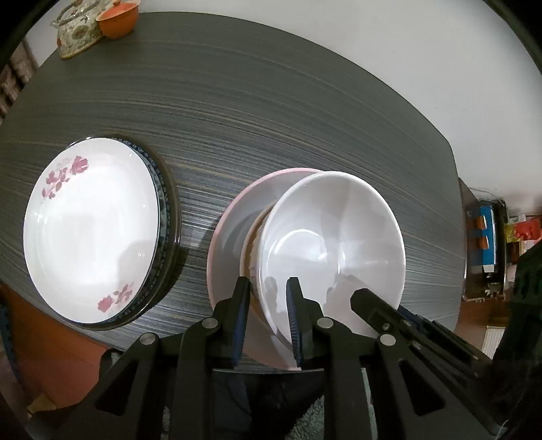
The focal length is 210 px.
- the dark wood-grain table near (271, 112) minus the point at (344, 271) depth (m): 0.07
- sensor-to-dark-rimmed plate near (169, 216) distance (m): 0.17
- the dark wood-grain table near (271, 112) ↔ the point at (344, 271) distance (m): 0.20
- more remote of the large white bowl near (334, 244) and the point at (201, 343): large white bowl near (334, 244)
